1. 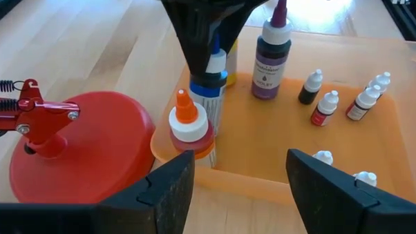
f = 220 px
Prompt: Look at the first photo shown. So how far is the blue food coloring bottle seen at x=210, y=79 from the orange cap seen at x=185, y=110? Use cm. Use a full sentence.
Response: distance from the blue food coloring bottle seen at x=210, y=79 to the orange cap seen at x=185, y=110 is roughly 4.3 cm

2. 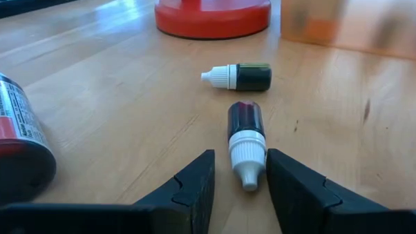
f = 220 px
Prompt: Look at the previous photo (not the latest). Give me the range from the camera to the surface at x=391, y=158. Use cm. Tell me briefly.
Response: The camera depth at the surface at x=391, y=158 is 22.9 cm.

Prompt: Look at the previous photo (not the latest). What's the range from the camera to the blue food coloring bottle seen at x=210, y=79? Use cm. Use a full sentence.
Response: In camera coordinates, the blue food coloring bottle seen at x=210, y=79 has a depth of 17.7 cm.

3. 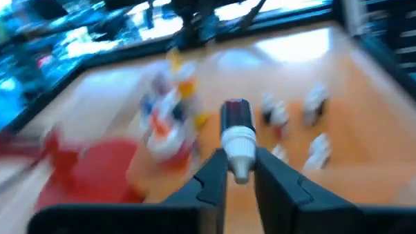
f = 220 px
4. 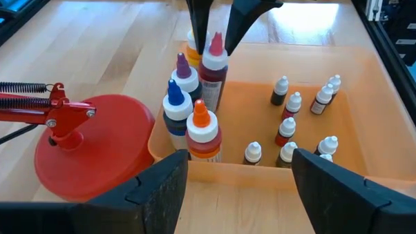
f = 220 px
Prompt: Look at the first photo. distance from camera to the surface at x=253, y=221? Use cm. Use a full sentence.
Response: Looking through the camera, the surface at x=253, y=221 is about 20.4 cm away.

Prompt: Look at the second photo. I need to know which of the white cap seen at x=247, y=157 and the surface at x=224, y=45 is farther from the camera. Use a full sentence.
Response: As for the white cap seen at x=247, y=157 and the surface at x=224, y=45, the farther away is the surface at x=224, y=45.

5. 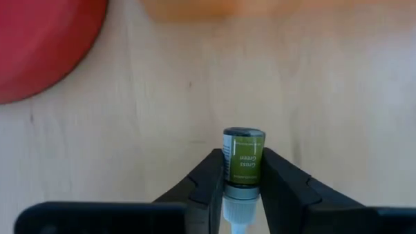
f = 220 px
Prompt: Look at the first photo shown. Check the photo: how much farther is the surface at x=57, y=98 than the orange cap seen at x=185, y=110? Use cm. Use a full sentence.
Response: Measured from the camera, the surface at x=57, y=98 sits behind the orange cap seen at x=185, y=110 by 16.3 cm.

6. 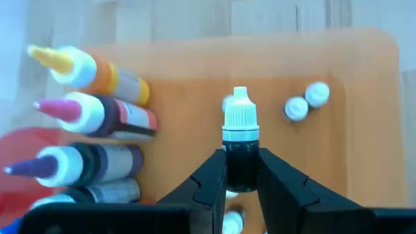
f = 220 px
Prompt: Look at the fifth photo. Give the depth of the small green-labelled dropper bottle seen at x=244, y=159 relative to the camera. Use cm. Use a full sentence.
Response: The z-distance from the camera to the small green-labelled dropper bottle seen at x=244, y=159 is 9.1 cm.

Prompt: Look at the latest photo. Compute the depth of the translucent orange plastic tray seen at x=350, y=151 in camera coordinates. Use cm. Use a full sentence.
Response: The picture puts the translucent orange plastic tray seen at x=350, y=151 at a depth of 19.7 cm.

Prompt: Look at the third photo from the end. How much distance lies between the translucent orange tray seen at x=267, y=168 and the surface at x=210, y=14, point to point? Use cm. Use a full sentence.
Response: The segment joining the translucent orange tray seen at x=267, y=168 and the surface at x=210, y=14 has a length of 39.7 cm.

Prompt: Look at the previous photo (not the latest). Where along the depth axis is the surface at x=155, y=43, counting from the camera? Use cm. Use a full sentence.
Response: Looking through the camera, the surface at x=155, y=43 is about 14.2 cm away.

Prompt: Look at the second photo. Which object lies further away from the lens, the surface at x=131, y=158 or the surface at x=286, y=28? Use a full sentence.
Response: Between the surface at x=131, y=158 and the surface at x=286, y=28, the object deeper in the scene is the surface at x=286, y=28.

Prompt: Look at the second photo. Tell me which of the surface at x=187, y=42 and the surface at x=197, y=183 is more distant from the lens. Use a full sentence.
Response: Between the surface at x=187, y=42 and the surface at x=197, y=183, the object deeper in the scene is the surface at x=187, y=42.

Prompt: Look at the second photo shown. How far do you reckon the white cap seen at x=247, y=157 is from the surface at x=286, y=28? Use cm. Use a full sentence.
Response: The estimated distance from the surface at x=286, y=28 to the white cap seen at x=247, y=157 is 18.5 cm.

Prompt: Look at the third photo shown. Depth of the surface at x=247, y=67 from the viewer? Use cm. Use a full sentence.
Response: Along the camera's viewing axis, the surface at x=247, y=67 is 46.2 cm out.

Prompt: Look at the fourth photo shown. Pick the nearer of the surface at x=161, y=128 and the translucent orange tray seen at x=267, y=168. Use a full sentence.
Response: Between the surface at x=161, y=128 and the translucent orange tray seen at x=267, y=168, the one more in the foreground is the translucent orange tray seen at x=267, y=168.

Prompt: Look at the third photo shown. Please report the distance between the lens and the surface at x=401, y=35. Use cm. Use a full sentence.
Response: Along the camera's viewing axis, the surface at x=401, y=35 is 51.8 cm out.

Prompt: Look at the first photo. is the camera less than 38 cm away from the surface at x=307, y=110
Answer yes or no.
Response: Yes

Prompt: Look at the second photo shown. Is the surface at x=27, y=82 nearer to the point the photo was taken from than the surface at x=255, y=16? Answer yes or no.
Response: Yes

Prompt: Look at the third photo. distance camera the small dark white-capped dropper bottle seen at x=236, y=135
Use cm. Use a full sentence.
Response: The small dark white-capped dropper bottle seen at x=236, y=135 is at a depth of 10.6 cm.

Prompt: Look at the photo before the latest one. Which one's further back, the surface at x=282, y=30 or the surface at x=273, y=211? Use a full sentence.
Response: Comparing the surface at x=273, y=211 and the surface at x=282, y=30, the more distant object is the surface at x=282, y=30.

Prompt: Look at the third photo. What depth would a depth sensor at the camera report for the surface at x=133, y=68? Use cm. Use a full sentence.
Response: In camera coordinates, the surface at x=133, y=68 has a depth of 61.7 cm.

